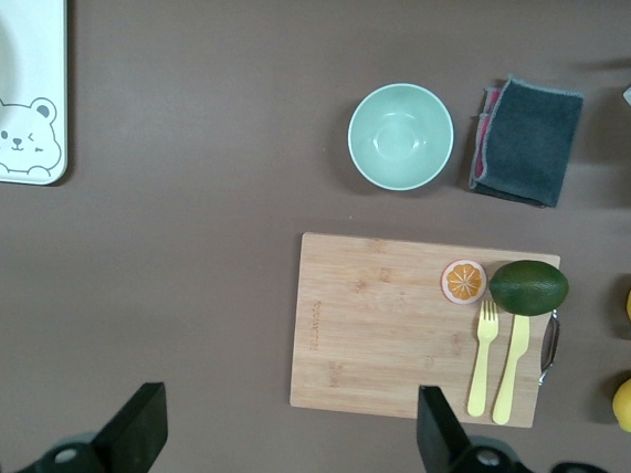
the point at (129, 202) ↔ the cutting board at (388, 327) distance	38.2 centimeters.
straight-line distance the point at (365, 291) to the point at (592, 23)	43.2 centimeters.
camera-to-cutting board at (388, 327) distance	56.0 centimeters.
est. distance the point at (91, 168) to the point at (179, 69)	17.8 centimeters.
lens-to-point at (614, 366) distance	55.8 centimeters.
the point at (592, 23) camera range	51.2 centimeters.
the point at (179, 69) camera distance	55.1 centimeters.
